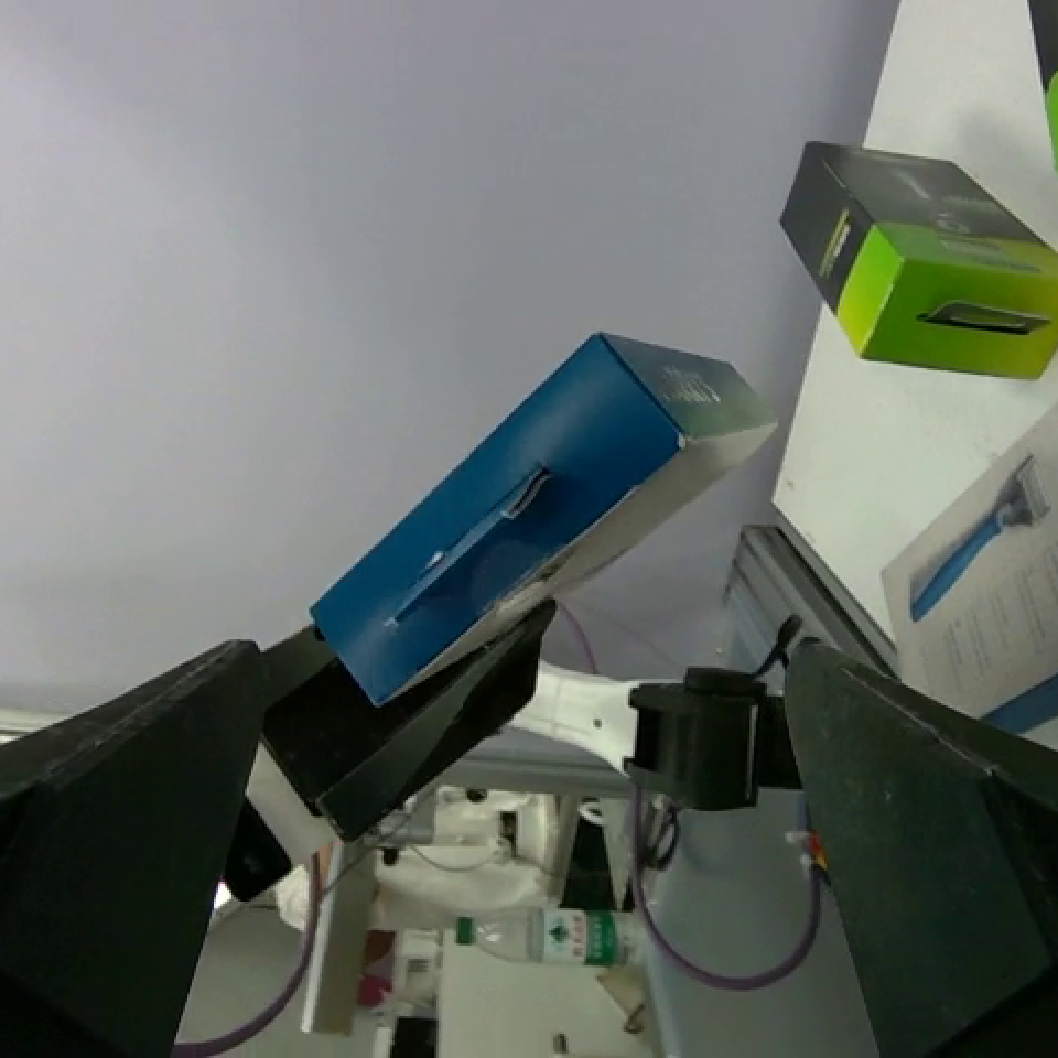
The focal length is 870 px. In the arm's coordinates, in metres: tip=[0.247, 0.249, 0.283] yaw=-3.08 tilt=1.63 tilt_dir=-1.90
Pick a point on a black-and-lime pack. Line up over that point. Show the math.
Black-and-lime pack: pixel (935, 281)
Where the gripper would land: right of the image
Offset right in the image ≈ 0.031 m (measured parallel to the ground, though from here the point appears left of the landing spot)
Offset up in the image ≈ 0.294 m
Image right, in the arm's axes = (cos(yaw), sin(yaw)) = (cos(-3.08), sin(-3.08)) = (-0.998, -0.062)
Image up, in the arm's axes = (-sin(yaw), cos(yaw)) = (0.062, -0.998)
Move = offset right × image right + offset up × image up = 0.031 × (-0.998, -0.062) + 0.294 × (0.062, -0.998) = (-0.013, -0.295) m
Target = tip + move = (0.247, 0.249) + (-0.013, -0.295) = (0.234, -0.046) m
Length of the move = √((-0.013)² + (-0.295)²) = 0.295 m
Lined up before the move (within 0.02 m)? 0.295 ≥ 0.02, so no
